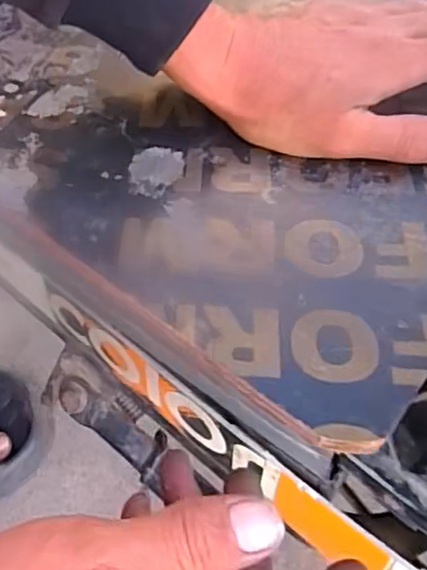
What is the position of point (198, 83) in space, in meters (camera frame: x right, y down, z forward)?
(-0.007, -0.103, 0.299)

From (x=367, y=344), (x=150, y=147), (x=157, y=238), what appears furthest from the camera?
(x=150, y=147)

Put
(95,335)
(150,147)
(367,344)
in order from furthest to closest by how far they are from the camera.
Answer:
(95,335) → (150,147) → (367,344)

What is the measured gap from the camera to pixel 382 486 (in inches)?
11.28

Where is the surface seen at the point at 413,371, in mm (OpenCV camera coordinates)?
(74, 30, 252)

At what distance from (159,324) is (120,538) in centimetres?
8.9

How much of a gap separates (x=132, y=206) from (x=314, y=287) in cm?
9.4

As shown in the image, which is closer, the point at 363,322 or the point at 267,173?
the point at 363,322

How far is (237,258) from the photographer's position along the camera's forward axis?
28.1 cm

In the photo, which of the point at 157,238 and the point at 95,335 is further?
the point at 95,335

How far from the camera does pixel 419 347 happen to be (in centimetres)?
25.8

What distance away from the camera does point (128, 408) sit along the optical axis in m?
0.431

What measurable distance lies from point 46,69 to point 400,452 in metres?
0.278

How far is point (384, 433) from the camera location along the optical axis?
0.243m

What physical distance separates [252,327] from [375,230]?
0.074 meters

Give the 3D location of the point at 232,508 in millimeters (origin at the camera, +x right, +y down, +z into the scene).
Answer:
(5, 71, 222)

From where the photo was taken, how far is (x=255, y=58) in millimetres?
293

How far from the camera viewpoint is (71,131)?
0.325 metres

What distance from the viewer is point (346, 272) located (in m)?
0.275

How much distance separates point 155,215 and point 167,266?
0.030 meters

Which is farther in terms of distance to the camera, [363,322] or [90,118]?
[90,118]

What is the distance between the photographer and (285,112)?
29.3cm

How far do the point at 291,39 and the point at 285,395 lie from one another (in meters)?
0.172
